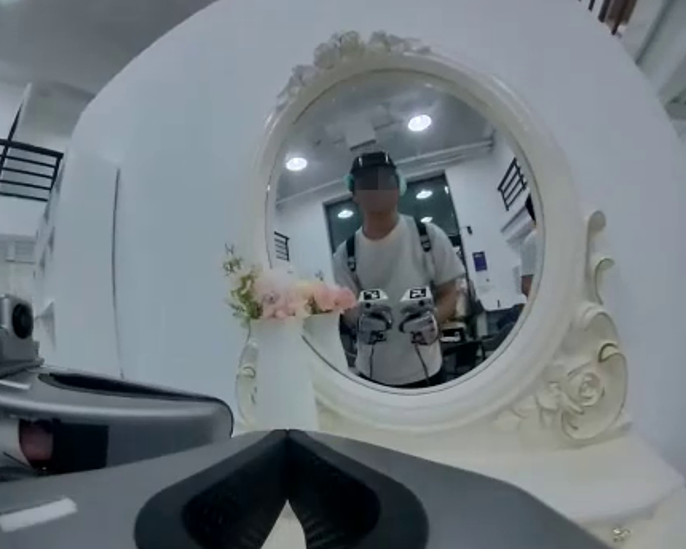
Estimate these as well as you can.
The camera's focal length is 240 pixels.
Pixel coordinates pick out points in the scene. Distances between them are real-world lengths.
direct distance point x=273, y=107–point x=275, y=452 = 555 mm.
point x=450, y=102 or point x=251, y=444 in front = Point x=251, y=444.
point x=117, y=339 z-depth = 646 mm.
